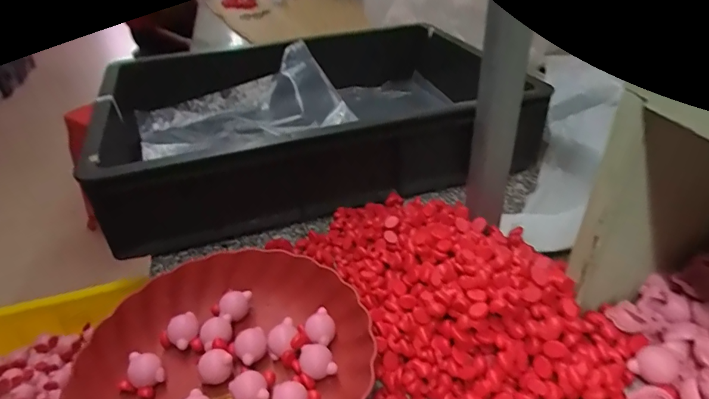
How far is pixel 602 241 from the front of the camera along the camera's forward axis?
1.205 ft

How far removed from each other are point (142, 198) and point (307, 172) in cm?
19.4

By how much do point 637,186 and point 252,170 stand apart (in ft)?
1.31

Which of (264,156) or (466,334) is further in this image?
(264,156)

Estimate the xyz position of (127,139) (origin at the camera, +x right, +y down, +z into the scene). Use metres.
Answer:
(-0.328, -0.086, 0.666)

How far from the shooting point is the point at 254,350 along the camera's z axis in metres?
0.42

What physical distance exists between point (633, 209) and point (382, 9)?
0.93 meters

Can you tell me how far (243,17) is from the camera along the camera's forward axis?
1.61 metres

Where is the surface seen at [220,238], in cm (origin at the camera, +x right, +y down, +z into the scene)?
(-16.6, 4.8, 57.1)

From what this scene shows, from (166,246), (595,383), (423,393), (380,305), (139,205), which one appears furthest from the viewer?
(166,246)

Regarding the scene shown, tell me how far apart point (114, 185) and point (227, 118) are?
41.8cm

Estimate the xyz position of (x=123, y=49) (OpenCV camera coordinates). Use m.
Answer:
(-1.140, -0.741, 2.268)

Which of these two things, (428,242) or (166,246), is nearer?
(428,242)

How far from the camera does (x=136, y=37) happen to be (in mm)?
2103

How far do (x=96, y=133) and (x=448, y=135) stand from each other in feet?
1.52

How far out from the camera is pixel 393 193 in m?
0.60

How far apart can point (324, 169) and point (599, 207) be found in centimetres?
32.1

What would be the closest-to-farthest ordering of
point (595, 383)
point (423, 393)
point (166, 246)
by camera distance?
point (595, 383) < point (423, 393) < point (166, 246)

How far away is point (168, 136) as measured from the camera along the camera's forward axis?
33.47 inches

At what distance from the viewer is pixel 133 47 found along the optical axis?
2.47 meters

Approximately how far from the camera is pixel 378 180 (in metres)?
0.60

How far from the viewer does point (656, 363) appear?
355 millimetres

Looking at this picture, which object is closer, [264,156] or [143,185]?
[143,185]
